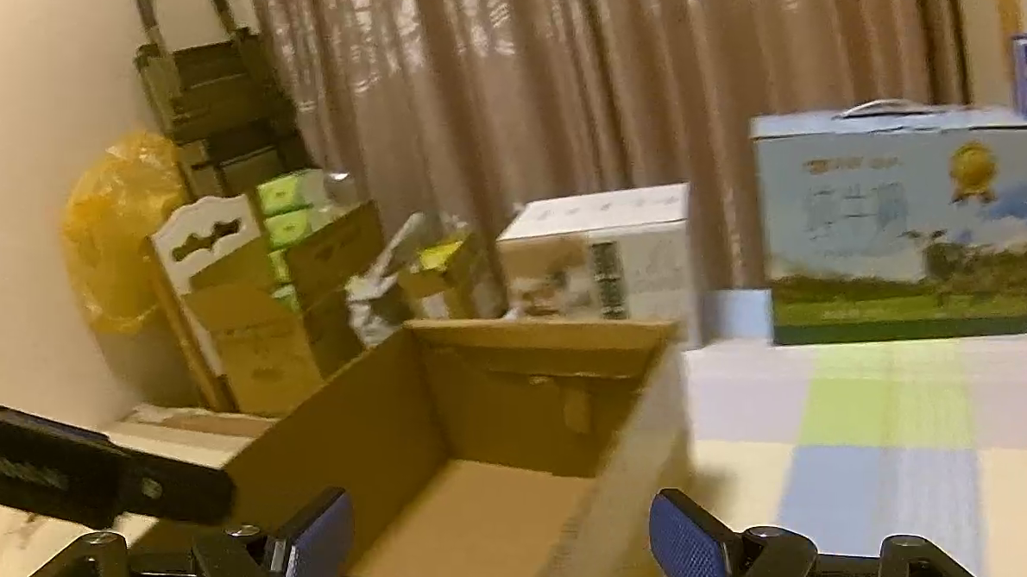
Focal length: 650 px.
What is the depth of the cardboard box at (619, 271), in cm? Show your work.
Physical size ≈ 18.3 cm
Endpoints: (506, 283), (693, 264)
Size in the image = √((693 - 506)² + (283 - 264)²) = 188 px
Depth = focal length × physical size / size in the image = 650 × 18.3 / 188 = 63.3 cm
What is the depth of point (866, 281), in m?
0.52
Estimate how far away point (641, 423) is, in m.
0.32
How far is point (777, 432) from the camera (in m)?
0.47
